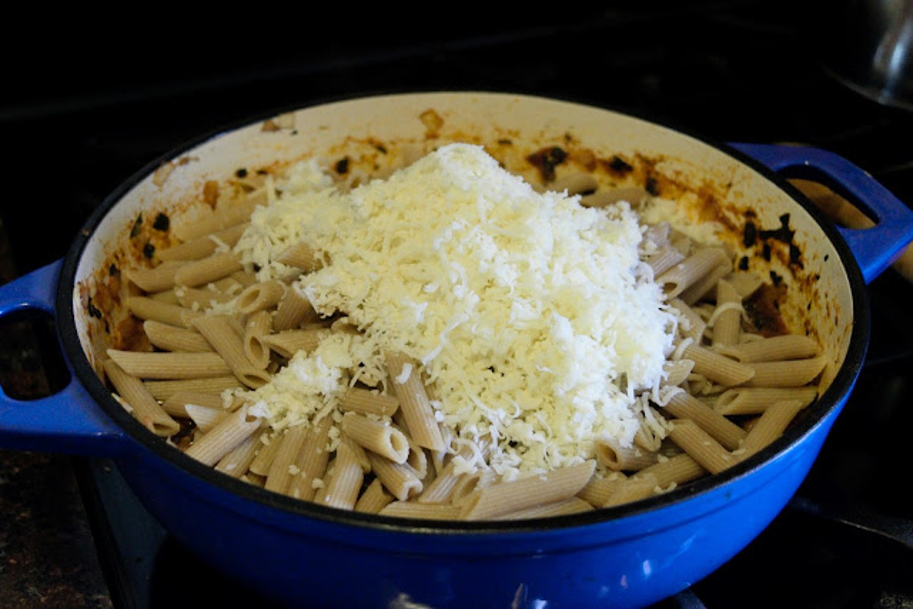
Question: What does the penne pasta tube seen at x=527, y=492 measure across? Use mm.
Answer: approximately 10 mm

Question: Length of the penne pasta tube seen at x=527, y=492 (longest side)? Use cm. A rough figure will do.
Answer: approximately 5 cm

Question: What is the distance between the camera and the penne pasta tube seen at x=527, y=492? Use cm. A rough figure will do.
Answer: approximately 46 cm

